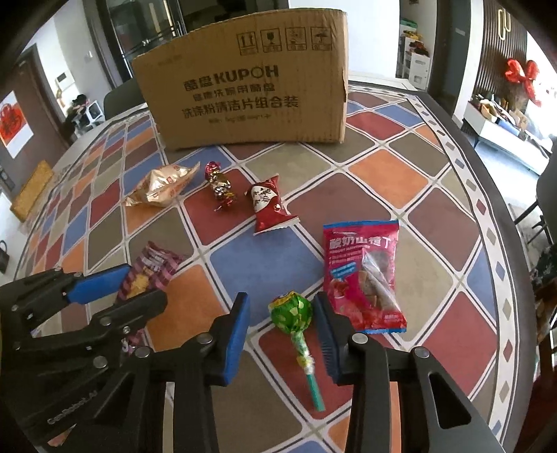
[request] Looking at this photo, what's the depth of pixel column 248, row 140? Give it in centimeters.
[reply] The depth is 22.9 cm.
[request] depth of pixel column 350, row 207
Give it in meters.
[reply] It's 0.171 m away.
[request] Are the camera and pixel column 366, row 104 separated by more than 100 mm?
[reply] Yes.
